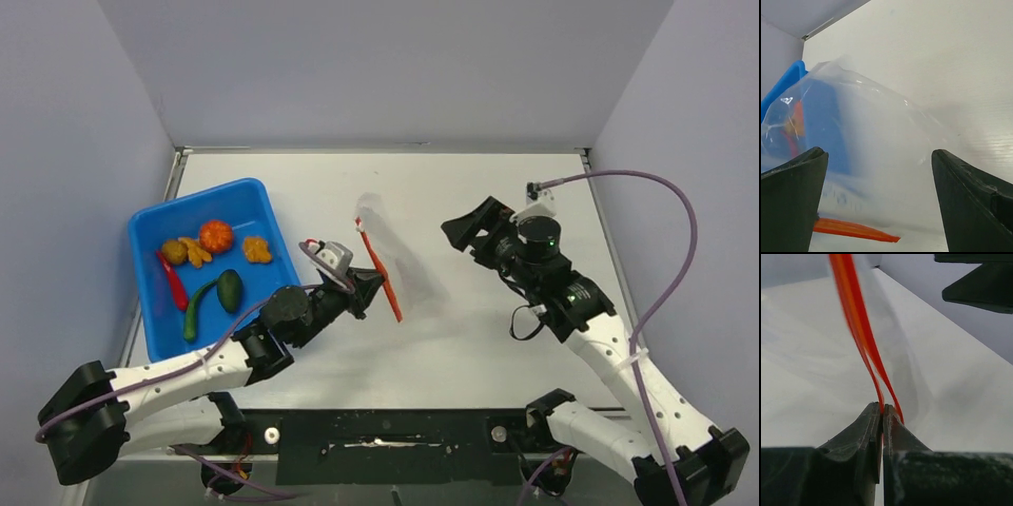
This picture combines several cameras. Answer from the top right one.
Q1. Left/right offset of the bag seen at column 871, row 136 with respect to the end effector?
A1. It comes to 0.9 inches to the left.

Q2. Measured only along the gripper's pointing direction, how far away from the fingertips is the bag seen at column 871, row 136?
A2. Still 9.3 inches.

